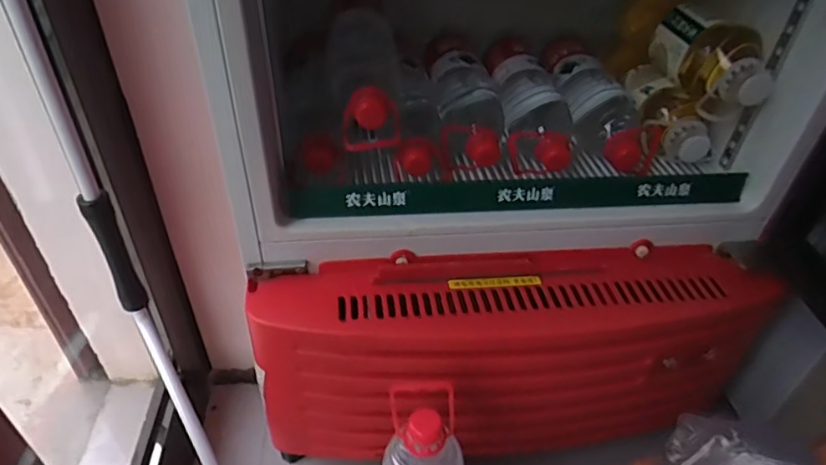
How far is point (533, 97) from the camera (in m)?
0.688
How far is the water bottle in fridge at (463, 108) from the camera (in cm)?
73.7
